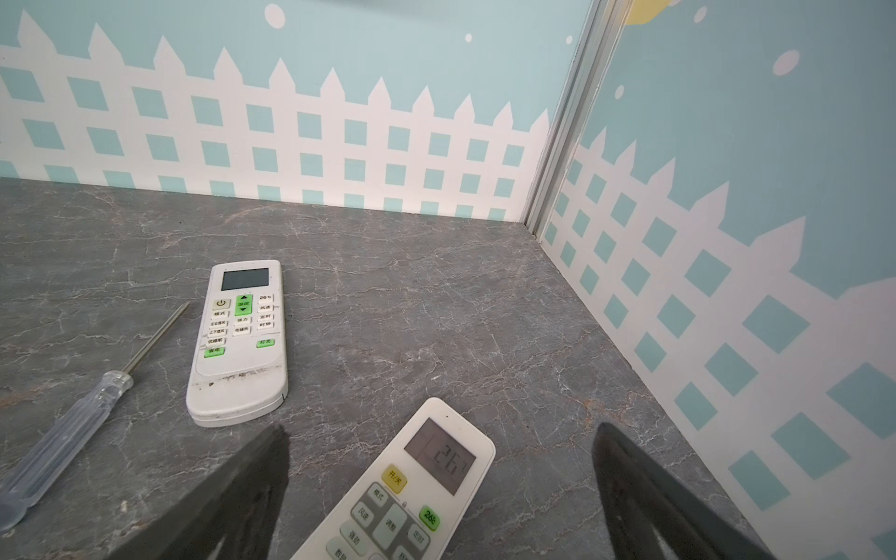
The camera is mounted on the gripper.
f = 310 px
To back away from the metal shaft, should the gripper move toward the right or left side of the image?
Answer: right
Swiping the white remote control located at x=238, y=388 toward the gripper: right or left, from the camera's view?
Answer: right
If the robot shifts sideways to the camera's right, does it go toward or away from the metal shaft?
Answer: away from
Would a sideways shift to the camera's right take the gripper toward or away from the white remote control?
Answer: away from
